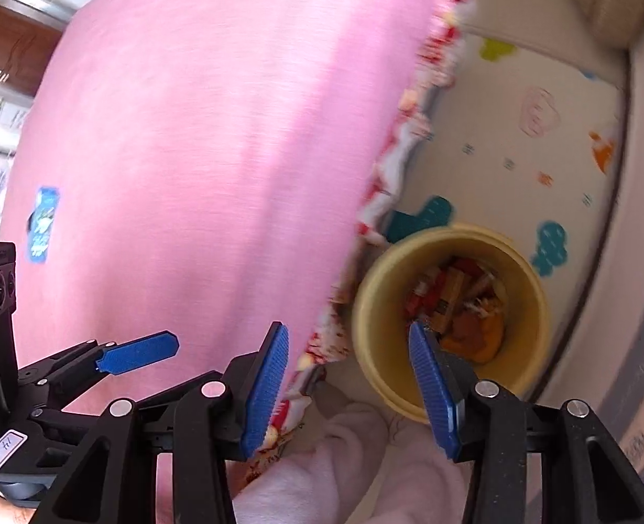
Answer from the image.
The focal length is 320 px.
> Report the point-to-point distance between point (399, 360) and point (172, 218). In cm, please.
About 43.8 cm
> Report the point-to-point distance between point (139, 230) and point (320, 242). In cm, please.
About 21.8 cm
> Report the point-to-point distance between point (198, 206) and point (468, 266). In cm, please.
About 52.6 cm
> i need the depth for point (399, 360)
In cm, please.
About 54.7 cm
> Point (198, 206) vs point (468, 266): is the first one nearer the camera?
Yes
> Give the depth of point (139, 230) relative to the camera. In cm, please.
About 32.6 cm
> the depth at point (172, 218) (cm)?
About 29.4 cm
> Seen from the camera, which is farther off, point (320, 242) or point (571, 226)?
Point (571, 226)
